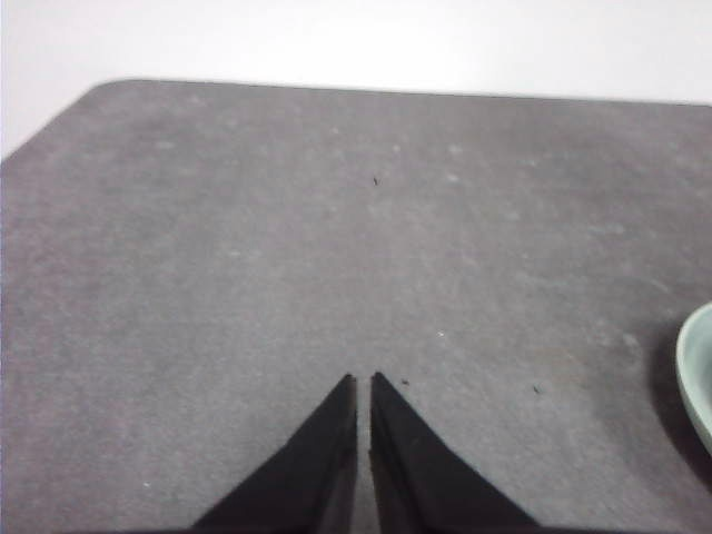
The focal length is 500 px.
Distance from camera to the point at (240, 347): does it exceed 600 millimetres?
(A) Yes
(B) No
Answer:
(B) No
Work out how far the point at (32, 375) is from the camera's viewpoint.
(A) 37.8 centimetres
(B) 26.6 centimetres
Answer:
(B) 26.6 centimetres
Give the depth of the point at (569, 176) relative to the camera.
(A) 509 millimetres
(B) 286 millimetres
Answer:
(A) 509 millimetres
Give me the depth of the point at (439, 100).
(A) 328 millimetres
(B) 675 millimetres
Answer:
(B) 675 millimetres
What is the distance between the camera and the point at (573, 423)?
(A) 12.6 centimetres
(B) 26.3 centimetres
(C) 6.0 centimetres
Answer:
(B) 26.3 centimetres
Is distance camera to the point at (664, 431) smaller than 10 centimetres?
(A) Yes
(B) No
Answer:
(B) No
